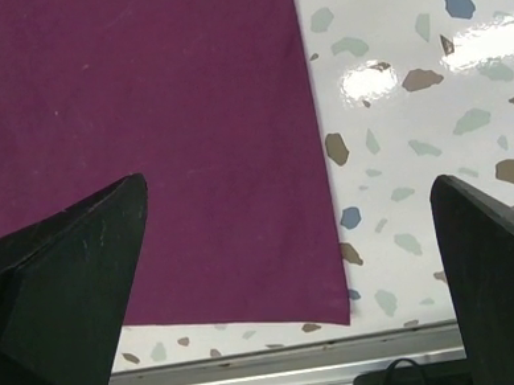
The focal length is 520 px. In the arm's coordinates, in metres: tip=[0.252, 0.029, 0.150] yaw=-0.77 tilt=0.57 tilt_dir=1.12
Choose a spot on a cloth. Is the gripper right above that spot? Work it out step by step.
Cloth: at (81, 20)
Where the gripper would land: (343, 72)
Offset right in the image: about -0.152 m
Offset up in the image: about 0.024 m
Image right, in the arm's axes = (cos(yaw), sin(yaw)) = (cos(-0.77), sin(-0.77)) = (0.718, -0.696)
Image up, in the arm's axes = (-sin(yaw), cos(yaw)) = (0.696, 0.718)
Move = offset right * image right + offset up * image up = -0.152 * (0.718, -0.696) + 0.024 * (0.696, 0.718) = (-0.092, 0.123) m
Target = tip + move = (0.252, 0.029) + (-0.092, 0.123) = (0.160, 0.152) m
Length of the move = sqrt((-0.092)^2 + 0.123^2) = 0.154 m
Lined up (within 0.02 m)? 0.154 >= 0.02, so no
